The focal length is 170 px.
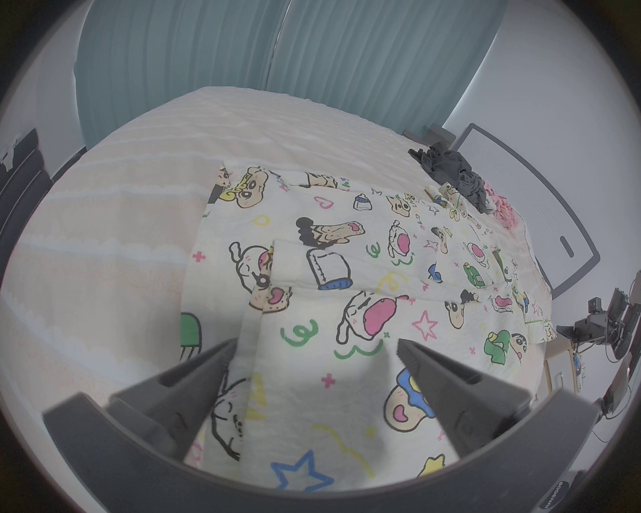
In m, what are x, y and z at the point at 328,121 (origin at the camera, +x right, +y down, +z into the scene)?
(0.028, -0.450, 0.488)

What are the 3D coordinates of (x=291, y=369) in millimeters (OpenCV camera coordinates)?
(-14, 53, 72)

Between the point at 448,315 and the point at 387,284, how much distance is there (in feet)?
0.220

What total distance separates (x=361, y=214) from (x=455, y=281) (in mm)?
146

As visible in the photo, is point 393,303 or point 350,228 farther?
point 350,228

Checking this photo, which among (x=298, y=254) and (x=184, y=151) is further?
(x=184, y=151)

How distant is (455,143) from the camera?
124.9 centimetres

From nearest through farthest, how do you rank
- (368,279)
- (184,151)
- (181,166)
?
1. (368,279)
2. (181,166)
3. (184,151)

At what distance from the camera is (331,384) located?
72mm

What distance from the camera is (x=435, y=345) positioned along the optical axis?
10.5cm

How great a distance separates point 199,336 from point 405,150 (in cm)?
87.5

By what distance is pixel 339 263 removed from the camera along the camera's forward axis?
0.412ft

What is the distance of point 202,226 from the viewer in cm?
11.3

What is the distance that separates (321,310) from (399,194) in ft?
0.741

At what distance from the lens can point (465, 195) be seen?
0.509 metres

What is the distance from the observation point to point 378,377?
0.081 metres

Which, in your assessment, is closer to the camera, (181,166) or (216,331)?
(216,331)

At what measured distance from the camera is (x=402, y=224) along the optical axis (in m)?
0.202

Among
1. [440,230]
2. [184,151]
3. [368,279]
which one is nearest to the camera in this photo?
[368,279]

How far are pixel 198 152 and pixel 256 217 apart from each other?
162 millimetres

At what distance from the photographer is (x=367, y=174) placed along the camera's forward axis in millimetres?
274

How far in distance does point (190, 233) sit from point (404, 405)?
183 millimetres

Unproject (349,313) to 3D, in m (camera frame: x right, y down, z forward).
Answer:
(0.019, 0.036, 0.106)
